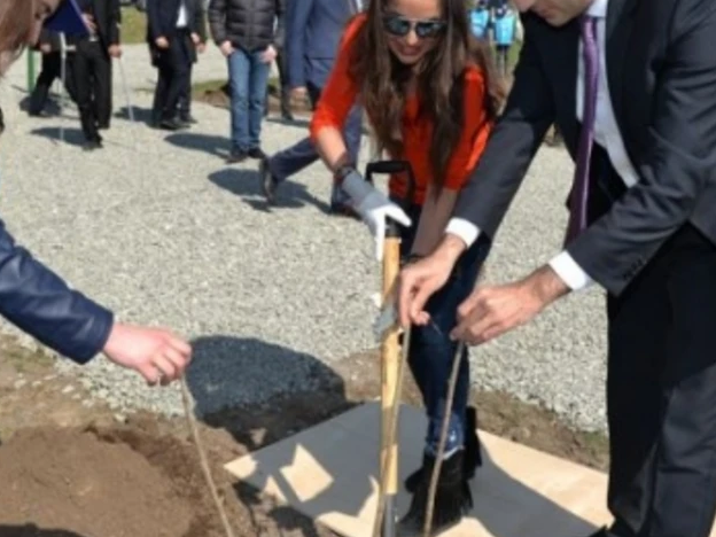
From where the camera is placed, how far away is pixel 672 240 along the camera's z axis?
2784mm

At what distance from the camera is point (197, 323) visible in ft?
18.7

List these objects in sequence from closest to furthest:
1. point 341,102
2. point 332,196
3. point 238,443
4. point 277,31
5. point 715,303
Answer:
point 715,303
point 341,102
point 238,443
point 332,196
point 277,31

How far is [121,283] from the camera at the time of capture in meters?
6.41

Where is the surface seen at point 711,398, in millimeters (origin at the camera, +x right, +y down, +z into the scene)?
(909, 332, 2789)

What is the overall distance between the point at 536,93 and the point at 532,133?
12 centimetres

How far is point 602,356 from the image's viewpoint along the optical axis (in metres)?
5.47

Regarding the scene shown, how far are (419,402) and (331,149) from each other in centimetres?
172

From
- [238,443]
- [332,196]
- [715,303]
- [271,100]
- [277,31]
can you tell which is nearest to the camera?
[715,303]

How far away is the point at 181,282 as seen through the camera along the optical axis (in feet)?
21.0

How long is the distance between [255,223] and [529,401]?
357 cm

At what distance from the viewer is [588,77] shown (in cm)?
272

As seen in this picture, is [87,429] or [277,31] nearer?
[87,429]

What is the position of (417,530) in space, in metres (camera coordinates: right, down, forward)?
(0.19, 0.86, 3.55)

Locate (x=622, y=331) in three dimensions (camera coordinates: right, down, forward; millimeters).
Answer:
(772, 180, 3143)

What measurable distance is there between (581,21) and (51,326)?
156 cm

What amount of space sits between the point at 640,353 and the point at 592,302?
133 inches

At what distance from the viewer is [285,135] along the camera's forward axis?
1201 centimetres

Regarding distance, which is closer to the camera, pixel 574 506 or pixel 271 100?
pixel 574 506

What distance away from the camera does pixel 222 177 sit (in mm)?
9671

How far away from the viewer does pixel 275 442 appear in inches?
169

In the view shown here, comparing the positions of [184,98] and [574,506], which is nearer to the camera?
[574,506]

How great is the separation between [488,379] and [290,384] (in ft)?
3.15
